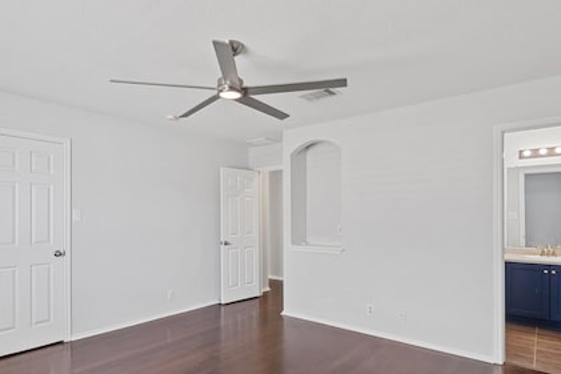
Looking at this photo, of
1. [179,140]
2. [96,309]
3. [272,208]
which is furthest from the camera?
[272,208]

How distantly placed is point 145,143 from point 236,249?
2.13 m

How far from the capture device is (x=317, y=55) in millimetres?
2840

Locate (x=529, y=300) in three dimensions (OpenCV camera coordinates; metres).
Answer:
(2.98, 1.39, 4.69)

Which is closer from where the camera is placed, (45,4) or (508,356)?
(45,4)

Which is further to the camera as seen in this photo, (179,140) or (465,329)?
(179,140)

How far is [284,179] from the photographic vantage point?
524cm

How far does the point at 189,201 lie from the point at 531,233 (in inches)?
183

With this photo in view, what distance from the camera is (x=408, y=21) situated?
8.00 ft

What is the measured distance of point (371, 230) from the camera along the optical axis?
4377 millimetres

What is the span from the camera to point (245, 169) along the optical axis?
20.0 feet

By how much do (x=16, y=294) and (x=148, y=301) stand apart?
155cm

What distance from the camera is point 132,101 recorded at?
3826 mm

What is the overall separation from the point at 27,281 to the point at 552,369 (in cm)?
500

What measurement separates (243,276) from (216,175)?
1.66 meters

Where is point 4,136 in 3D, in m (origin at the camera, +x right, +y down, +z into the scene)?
(-2.66, -0.49, 3.40)

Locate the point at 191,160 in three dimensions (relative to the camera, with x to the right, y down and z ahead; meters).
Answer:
(-1.30, -0.37, 5.30)

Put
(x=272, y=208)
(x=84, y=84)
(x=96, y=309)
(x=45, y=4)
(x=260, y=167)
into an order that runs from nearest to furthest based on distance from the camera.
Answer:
(x=45, y=4)
(x=84, y=84)
(x=96, y=309)
(x=260, y=167)
(x=272, y=208)

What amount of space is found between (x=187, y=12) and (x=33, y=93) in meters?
2.25

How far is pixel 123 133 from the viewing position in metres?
4.45

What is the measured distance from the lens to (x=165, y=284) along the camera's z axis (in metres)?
4.81

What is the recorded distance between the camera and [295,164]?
5.29 m
